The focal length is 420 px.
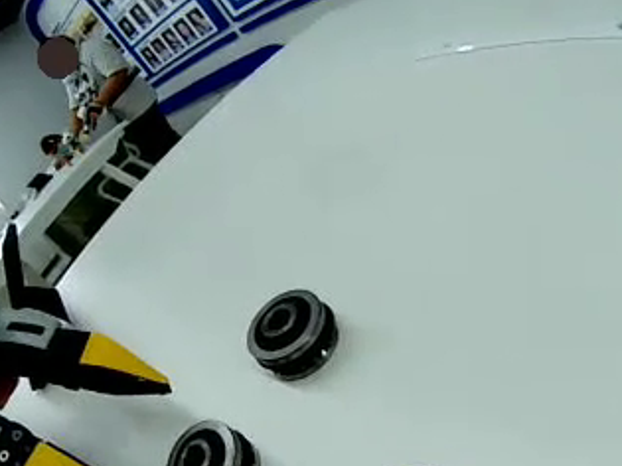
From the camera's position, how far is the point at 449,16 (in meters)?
0.514

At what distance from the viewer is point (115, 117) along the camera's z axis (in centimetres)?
213.8

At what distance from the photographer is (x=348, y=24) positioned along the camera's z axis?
0.773m

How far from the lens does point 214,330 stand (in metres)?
0.247

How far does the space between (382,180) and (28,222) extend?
1929 millimetres

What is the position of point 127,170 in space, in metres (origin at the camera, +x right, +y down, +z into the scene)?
(-0.962, -0.359, 2.061)

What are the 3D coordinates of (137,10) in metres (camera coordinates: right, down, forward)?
(-1.268, -1.754, 2.675)

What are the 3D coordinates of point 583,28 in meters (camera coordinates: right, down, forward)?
(0.268, -0.218, 0.316)

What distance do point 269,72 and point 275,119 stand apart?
0.314m

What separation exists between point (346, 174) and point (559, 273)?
0.588ft

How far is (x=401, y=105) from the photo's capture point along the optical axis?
1.154ft

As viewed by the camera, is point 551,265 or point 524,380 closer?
point 524,380

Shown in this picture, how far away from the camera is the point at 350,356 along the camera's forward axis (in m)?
0.181

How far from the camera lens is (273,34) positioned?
97.75 inches

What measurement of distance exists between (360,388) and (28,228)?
78.17 inches

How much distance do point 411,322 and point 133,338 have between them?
220 millimetres

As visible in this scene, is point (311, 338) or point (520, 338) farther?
point (311, 338)

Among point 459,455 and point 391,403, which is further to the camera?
point 391,403

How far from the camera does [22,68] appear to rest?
323.1cm

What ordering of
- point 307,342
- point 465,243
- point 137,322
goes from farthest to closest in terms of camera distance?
point 137,322
point 465,243
point 307,342

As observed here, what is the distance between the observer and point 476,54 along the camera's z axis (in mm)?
367

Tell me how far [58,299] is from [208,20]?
2635 mm

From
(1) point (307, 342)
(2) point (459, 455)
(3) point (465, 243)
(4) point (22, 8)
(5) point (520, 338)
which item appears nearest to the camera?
(2) point (459, 455)
